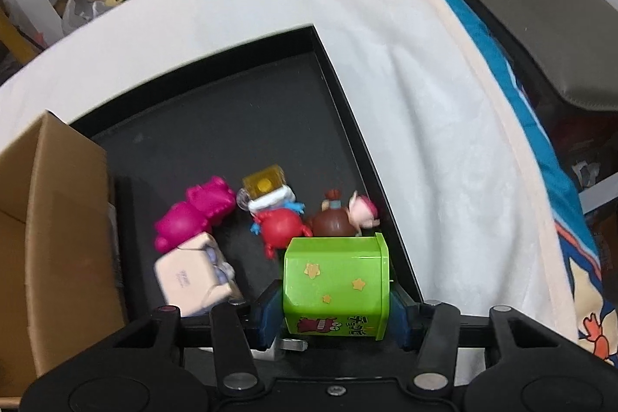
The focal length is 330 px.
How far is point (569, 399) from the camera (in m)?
0.042
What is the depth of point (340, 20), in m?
0.309
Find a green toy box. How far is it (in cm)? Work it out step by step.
Location: (335, 279)
Edges: (283, 286), (389, 286)
Size in the image = 389 - 283 = 106 px
Actual size: about 4.2 cm
Depth = focal length * actual size / size in the image = 330 * 4.2 / 106 = 13.1 cm
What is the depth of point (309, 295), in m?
0.124
